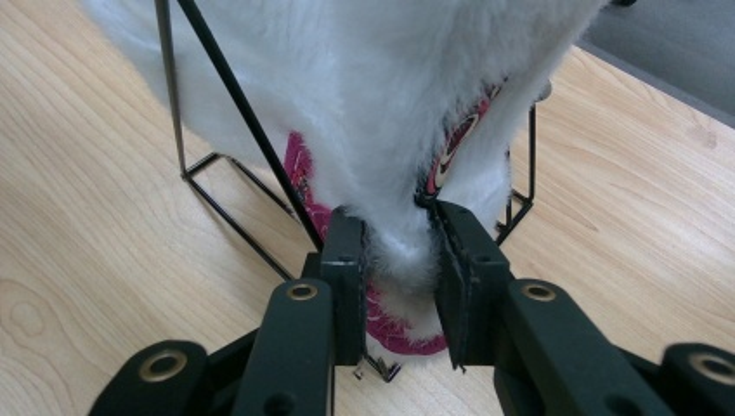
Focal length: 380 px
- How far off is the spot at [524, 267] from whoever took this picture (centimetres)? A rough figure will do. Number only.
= 25
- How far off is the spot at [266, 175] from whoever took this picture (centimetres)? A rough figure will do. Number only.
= 27
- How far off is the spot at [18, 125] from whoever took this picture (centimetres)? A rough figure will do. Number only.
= 27
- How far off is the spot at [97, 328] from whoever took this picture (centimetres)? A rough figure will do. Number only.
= 21
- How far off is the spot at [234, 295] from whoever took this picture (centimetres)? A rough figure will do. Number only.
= 22
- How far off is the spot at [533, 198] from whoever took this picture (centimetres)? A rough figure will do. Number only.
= 27
